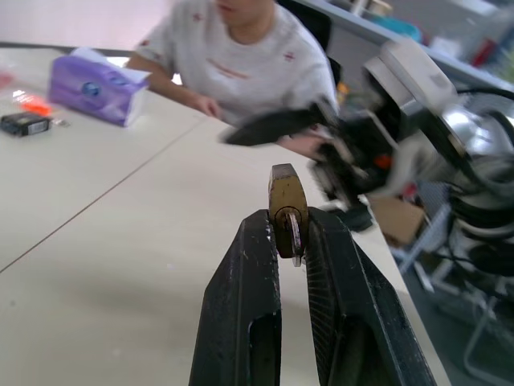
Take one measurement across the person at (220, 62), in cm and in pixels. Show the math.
Real span ≈ 53.1 cm
Edge pixels: (128, 62), (329, 62)
Apparent span = 329 − 128 = 201 px
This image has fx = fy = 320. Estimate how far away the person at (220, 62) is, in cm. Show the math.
Depth = focal length × real span / apparent span = 320 × 53.1 / 201 = 84.5 cm
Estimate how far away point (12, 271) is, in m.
0.214
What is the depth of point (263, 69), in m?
0.790
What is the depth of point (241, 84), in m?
0.805
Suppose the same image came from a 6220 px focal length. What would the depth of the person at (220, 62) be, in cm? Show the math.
Depth = focal length × real span / apparent span = 6220 × 53.1 / 201 = 1643.2 cm
